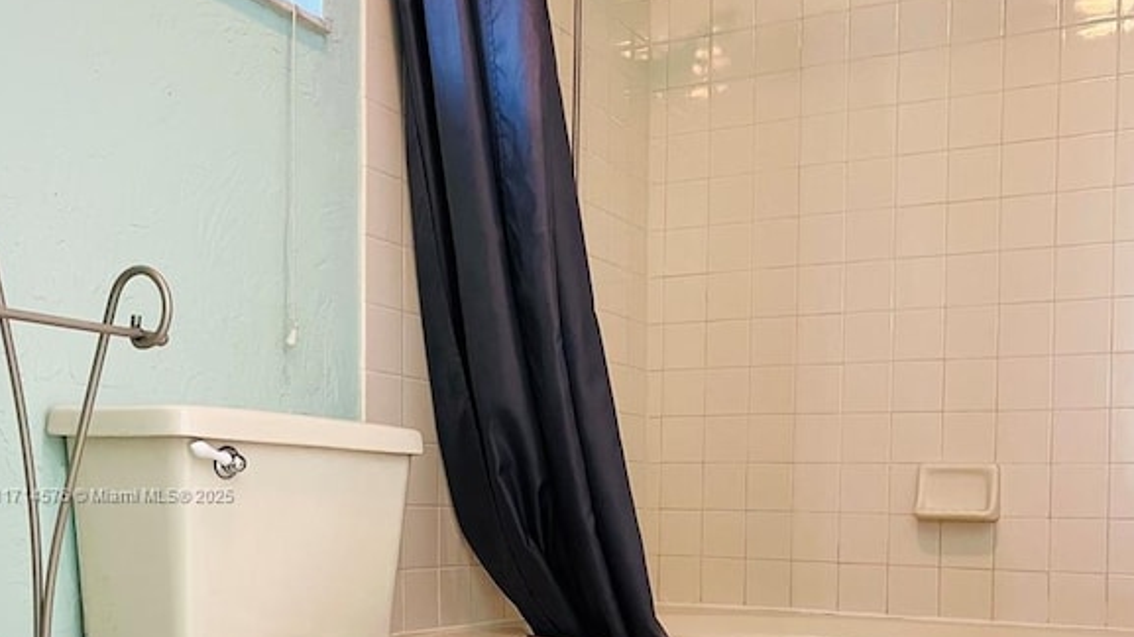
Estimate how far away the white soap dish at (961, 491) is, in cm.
271.7
